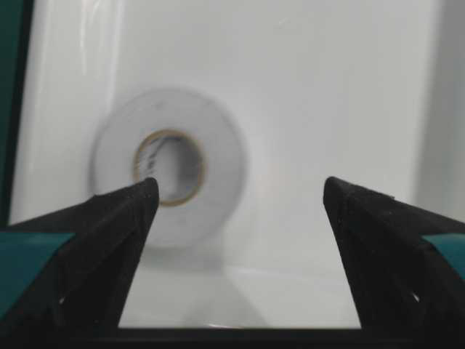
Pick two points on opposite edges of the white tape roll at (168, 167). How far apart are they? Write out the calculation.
Actual span ≈ 7.2 cm
Opposite edges: (117, 111), (228, 217)
Span in the image = √((228 − 117)² + (217 − 111)²) = 153 px
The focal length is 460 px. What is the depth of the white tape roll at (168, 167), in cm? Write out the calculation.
Distance = focal length × actual span / span in the image = 460 × 7.2 / 153 = 21.6 cm
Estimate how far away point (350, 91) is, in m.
0.222
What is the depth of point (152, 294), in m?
0.236
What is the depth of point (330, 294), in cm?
22.1
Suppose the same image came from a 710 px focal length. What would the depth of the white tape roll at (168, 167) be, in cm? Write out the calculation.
Distance = focal length × actual span / span in the image = 710 × 7.2 / 153 = 33.4 cm
